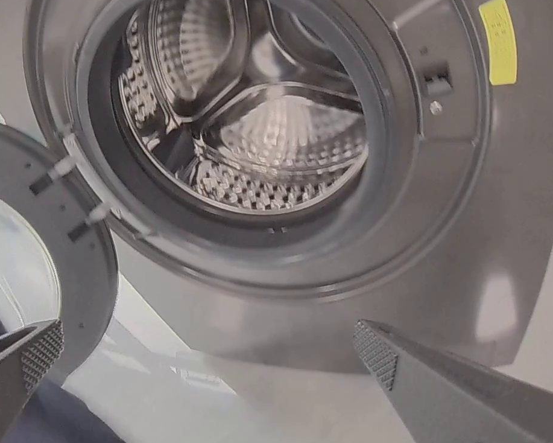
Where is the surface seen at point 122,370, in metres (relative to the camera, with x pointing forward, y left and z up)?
(0.685, 0.354, -0.383)

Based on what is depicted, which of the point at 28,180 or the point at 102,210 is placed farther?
the point at 102,210

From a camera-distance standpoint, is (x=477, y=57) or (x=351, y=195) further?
(x=351, y=195)

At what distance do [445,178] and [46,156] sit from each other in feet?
1.356

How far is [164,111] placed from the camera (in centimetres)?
58.9

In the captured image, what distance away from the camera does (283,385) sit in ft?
1.831

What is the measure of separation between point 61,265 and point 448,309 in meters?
0.467

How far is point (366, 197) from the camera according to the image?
10.80 inches

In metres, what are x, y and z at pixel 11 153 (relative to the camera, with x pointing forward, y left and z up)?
(0.266, 0.296, 0.067)

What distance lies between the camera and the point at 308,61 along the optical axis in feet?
1.536

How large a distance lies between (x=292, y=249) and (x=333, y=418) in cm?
33.3

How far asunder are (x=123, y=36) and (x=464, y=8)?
298mm

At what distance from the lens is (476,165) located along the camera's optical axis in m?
0.229

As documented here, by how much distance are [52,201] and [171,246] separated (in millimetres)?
168

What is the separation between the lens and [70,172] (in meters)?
0.332

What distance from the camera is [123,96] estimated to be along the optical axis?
342mm

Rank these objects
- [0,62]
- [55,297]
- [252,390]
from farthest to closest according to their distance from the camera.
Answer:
[252,390], [55,297], [0,62]

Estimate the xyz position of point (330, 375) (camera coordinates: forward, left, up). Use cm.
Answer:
(54.2, -10.1, -26.8)

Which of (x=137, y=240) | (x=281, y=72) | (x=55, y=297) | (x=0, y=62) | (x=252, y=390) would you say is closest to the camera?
(x=0, y=62)

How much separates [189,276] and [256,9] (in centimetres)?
41.9

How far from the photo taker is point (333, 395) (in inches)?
20.39

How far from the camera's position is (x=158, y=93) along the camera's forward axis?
56.8 centimetres

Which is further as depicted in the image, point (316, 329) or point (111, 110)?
point (316, 329)
